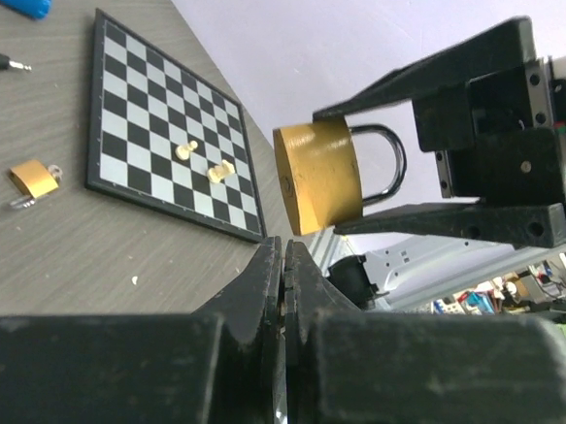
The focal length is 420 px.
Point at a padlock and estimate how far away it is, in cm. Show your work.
Position in the image: (315, 154)
Edges: (333, 120), (351, 218)
Size in the image = √((351 − 333)² + (218 − 120)²) = 100 px
Physical size ≈ 6.3 cm
Depth = focal length × physical size / size in the image = 420 × 6.3 / 100 = 26.5 cm
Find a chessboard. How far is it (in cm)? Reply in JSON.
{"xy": [160, 109], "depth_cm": 62.9}
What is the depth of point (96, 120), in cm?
51.5
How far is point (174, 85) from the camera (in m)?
0.690
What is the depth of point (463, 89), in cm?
24.9
